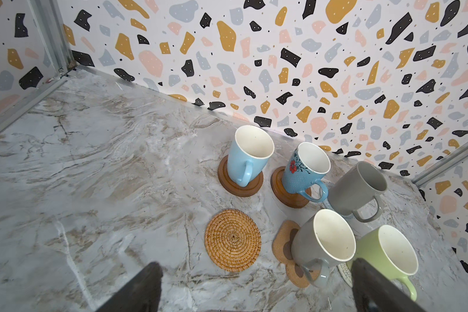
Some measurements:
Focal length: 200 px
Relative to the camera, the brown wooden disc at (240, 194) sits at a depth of 42.3 centimetres.
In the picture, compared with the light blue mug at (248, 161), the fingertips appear lower.
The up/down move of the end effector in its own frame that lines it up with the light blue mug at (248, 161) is 7.8 centimetres down.
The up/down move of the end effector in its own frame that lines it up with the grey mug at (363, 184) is 15.1 centimetres down.
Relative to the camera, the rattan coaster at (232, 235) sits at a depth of 36.6 centimetres.
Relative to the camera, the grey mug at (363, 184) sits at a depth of 42.7 centimetres.
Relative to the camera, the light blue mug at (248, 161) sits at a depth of 35.9 centimetres.
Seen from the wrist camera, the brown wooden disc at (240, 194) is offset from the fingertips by 3.3 centimetres left.
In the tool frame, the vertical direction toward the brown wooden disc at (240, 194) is down.
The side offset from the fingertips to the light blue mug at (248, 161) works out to 1.3 centimetres left.
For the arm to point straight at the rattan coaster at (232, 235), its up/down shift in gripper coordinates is 19.6 centimetres down.
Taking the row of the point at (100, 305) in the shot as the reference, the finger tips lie above it.
